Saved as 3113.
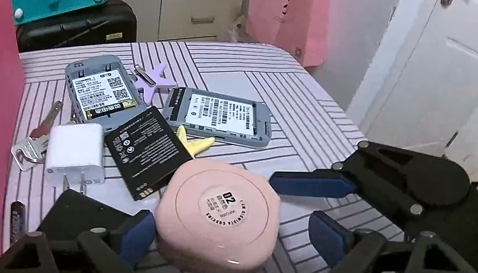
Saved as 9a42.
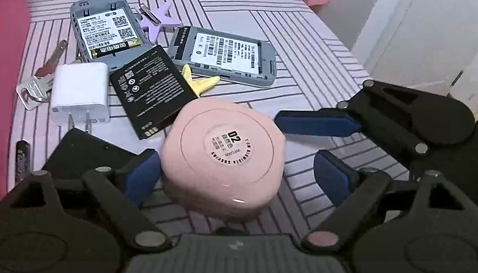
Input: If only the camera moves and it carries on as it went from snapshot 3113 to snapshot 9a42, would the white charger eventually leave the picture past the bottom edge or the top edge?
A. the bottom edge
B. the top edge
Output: B
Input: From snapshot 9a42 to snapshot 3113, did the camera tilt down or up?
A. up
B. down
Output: A
